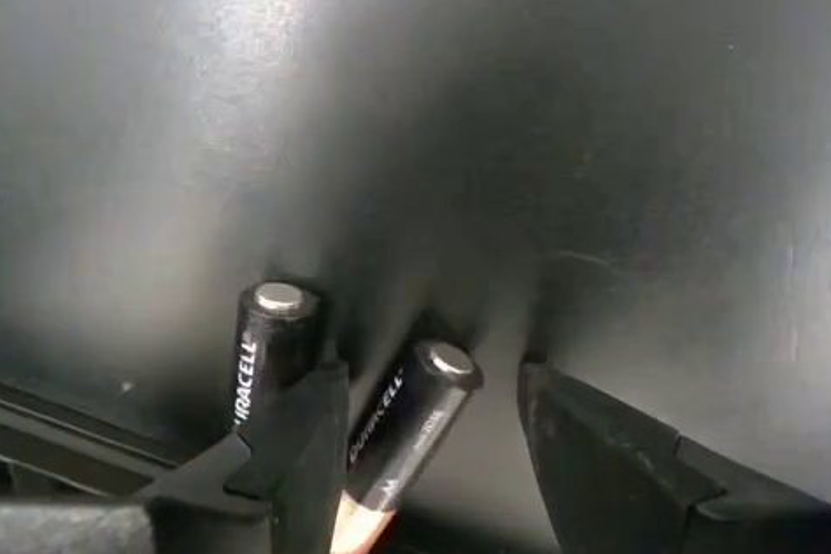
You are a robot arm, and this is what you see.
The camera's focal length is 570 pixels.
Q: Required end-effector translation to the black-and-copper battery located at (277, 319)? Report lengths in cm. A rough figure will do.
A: left by 3, then up by 2, then back by 1
